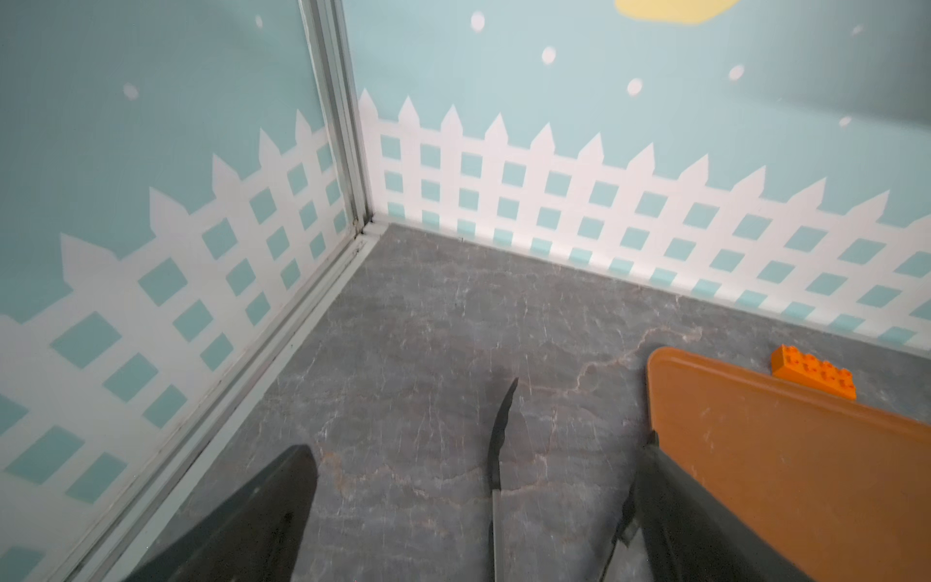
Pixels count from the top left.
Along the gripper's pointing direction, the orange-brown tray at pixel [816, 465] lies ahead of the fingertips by 12.5 cm.
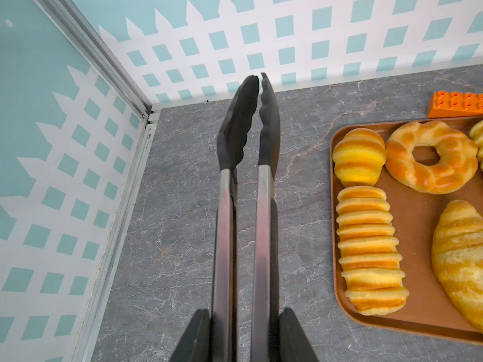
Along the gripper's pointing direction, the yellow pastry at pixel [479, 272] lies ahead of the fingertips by 10.6 cm.
